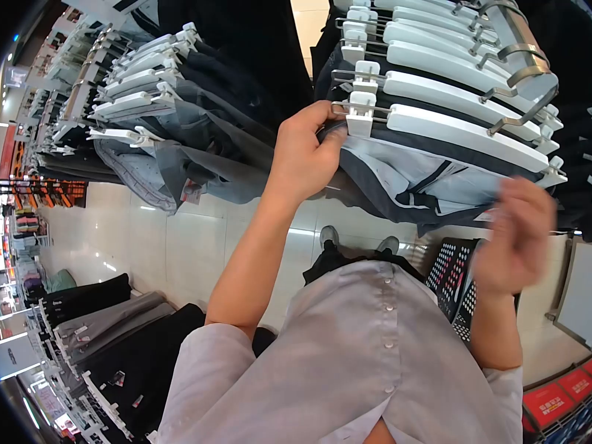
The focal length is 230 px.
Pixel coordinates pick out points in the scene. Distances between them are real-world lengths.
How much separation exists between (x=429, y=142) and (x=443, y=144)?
0.018 metres

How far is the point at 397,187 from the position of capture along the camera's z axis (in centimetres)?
33.5

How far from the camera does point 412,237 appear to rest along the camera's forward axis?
123.1 cm

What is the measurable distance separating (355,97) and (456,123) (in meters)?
0.094

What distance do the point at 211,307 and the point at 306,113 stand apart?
0.874 ft

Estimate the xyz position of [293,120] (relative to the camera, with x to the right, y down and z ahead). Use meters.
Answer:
(-0.003, -0.094, 0.197)

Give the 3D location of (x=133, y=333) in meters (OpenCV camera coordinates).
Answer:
(-1.119, 0.742, 1.111)

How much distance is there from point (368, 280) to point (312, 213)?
0.987m

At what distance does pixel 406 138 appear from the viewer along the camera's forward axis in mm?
201

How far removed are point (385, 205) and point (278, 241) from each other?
0.161 m

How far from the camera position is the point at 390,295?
328mm

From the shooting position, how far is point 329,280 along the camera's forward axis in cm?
44.1

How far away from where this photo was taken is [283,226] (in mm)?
245

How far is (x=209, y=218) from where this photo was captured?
1.545m

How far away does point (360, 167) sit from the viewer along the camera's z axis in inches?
10.61

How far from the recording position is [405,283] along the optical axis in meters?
0.357

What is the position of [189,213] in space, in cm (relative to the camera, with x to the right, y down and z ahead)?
(-81.1, -6.8, 159.6)
